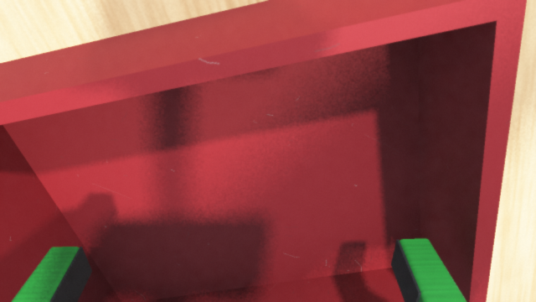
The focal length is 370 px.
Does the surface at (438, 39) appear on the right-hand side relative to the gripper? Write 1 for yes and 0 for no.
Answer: 1
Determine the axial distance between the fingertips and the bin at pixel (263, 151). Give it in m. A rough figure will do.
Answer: The bin at pixel (263, 151): 0.04 m.
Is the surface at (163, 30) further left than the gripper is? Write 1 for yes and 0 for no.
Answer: 1
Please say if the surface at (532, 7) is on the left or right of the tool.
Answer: Right, that's it.
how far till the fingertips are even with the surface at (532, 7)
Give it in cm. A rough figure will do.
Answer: Still 4 cm.
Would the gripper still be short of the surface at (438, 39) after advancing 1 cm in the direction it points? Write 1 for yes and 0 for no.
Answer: 1
